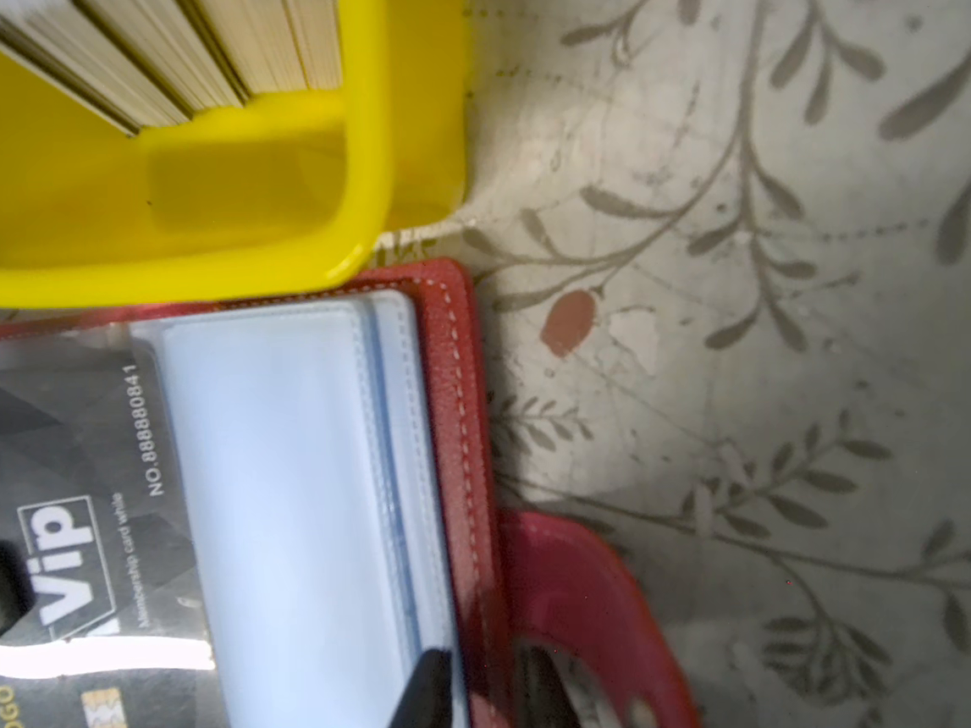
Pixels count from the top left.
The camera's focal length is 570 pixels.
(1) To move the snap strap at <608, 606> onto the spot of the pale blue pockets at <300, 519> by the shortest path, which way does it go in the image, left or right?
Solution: left
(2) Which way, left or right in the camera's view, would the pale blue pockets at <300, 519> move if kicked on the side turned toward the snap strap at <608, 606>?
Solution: left
